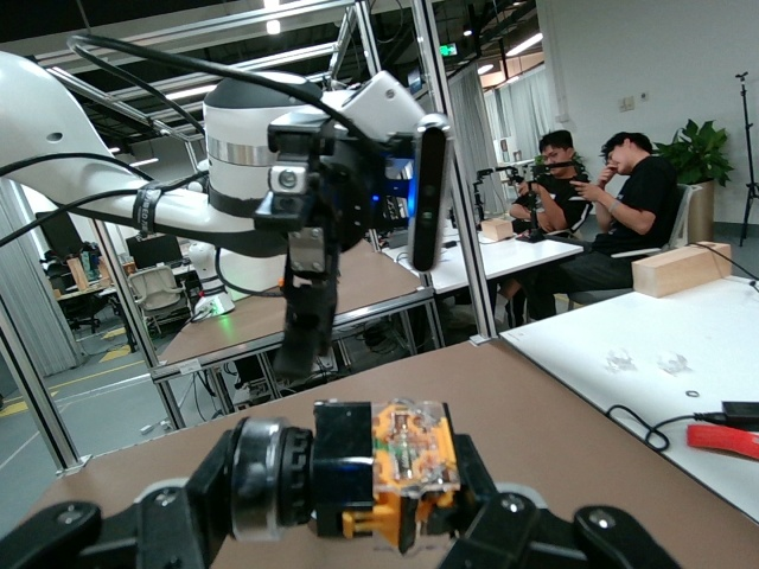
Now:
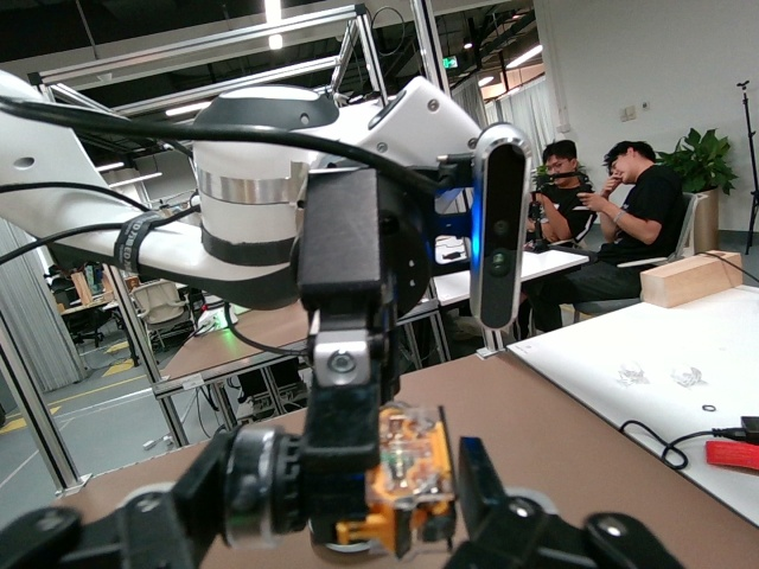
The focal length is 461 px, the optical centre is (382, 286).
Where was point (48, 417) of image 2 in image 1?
[48, 400]
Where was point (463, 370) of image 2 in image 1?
[456, 356]
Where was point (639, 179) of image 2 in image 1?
[634, 170]
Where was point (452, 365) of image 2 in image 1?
[446, 352]
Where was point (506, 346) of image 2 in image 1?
[499, 334]
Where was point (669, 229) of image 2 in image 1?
[663, 220]
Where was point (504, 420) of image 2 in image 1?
[495, 404]
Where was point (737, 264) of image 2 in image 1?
[726, 256]
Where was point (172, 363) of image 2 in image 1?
[169, 348]
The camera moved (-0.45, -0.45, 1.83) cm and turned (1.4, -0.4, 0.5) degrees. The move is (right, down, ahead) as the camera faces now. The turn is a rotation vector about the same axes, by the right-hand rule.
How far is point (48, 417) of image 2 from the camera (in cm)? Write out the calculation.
In image 1: (48, 400)
Lens distortion: small
Corrected for the turn = (48, 400) rotated by (-1.4, 0.4, -0.5) degrees = (52, 414)
Parallax in x = 52 − 48 = 4 px, too small to triangulate
Depth ≈ 115.8 cm
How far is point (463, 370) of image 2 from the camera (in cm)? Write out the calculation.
In image 1: (456, 356)
Lens distortion: small
Corrected for the turn = (456, 356) rotated by (-1.4, 0.4, -0.5) degrees = (460, 367)
Parallax in x = 460 − 463 = -3 px, too small to triangulate
Depth ≈ 123.1 cm
